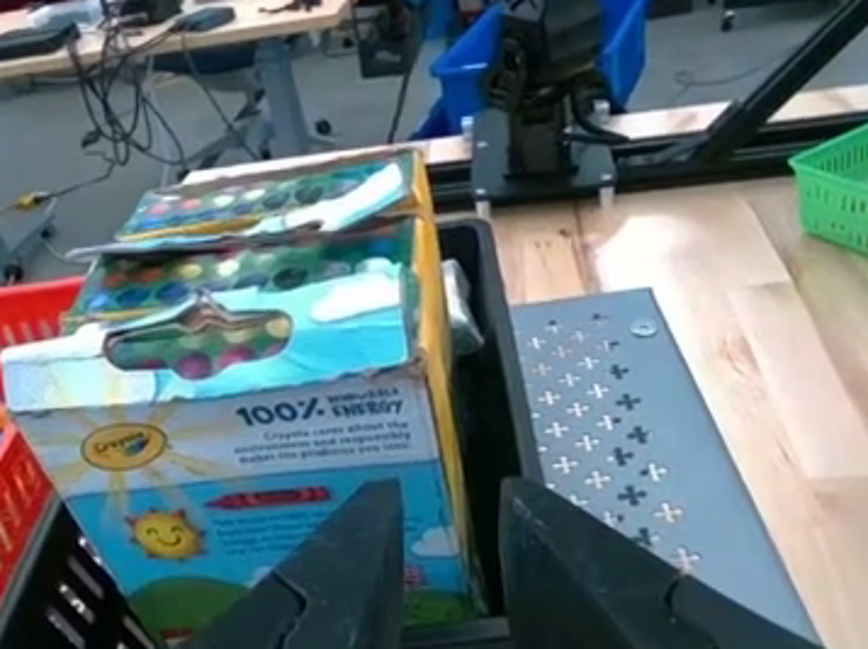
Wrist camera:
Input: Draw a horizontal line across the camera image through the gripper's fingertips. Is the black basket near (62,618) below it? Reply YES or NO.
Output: YES.
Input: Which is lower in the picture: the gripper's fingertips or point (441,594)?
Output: Point (441,594) is lower in the picture.
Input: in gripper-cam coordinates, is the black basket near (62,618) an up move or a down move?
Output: Down, in its own frame.
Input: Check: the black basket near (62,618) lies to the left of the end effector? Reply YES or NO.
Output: YES
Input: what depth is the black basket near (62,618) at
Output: Around 16.8 centimetres.
